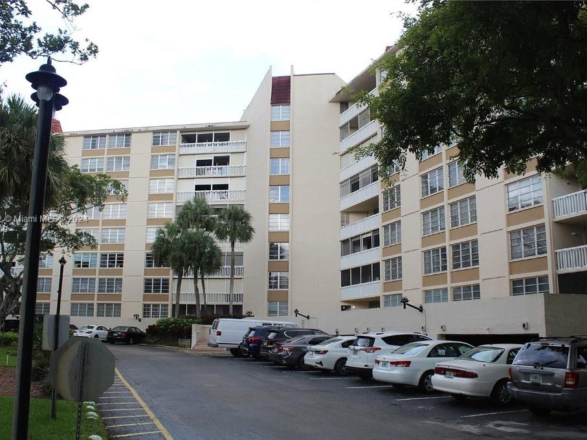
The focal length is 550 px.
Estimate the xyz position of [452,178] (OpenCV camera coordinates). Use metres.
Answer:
(8.64, -2.27, 30.17)

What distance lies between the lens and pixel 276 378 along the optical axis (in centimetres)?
1874

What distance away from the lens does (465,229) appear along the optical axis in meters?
28.9

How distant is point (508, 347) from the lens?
13593mm

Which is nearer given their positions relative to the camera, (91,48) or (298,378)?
(91,48)

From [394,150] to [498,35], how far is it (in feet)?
11.8

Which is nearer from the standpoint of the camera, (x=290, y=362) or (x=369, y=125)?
(x=290, y=362)

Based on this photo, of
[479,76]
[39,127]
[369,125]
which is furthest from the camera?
[369,125]

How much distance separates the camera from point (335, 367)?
19.8 m

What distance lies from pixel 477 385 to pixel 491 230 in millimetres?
15901

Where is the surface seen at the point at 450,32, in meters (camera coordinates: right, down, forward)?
(2.60, -3.10, 9.21)

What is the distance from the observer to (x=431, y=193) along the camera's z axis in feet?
105

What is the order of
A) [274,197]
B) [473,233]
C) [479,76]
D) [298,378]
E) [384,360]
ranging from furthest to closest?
[274,197]
[473,233]
[298,378]
[384,360]
[479,76]

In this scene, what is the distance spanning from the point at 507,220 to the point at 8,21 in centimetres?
2263

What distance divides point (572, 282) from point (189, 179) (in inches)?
1499

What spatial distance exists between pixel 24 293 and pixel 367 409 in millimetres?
8454

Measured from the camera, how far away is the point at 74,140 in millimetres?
57487

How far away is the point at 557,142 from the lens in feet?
38.7

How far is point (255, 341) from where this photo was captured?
89.0 ft

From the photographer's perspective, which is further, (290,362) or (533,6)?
(290,362)

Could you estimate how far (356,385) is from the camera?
16830 millimetres

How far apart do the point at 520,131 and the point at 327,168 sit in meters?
35.6

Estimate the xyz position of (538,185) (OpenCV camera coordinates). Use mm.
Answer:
(10870, -1535, 24707)
